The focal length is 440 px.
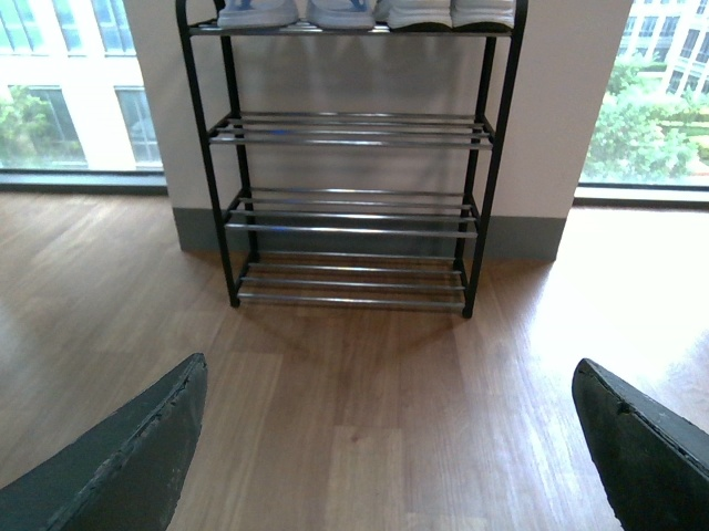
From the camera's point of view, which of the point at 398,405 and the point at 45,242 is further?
the point at 45,242

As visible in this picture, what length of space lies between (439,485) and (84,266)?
3.161ft

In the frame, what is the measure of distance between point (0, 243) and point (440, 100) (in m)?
1.188

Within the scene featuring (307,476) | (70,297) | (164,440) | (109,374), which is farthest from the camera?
(70,297)

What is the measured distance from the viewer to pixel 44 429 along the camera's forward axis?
2.238 feet

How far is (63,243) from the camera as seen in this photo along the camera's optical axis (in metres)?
1.172

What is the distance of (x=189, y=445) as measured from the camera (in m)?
0.089

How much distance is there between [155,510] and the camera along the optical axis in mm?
78

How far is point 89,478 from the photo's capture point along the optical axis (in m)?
0.062

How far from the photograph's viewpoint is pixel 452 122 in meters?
0.902

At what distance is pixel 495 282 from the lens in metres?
1.025

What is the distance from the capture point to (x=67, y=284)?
39.73 inches

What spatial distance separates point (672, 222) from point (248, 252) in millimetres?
1192

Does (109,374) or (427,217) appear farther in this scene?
(427,217)

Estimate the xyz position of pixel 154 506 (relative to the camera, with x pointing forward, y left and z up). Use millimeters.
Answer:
(78, 36, -42)

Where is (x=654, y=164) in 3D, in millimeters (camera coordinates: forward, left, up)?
(1304, -893, 318)

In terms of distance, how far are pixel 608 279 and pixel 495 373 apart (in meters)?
0.459
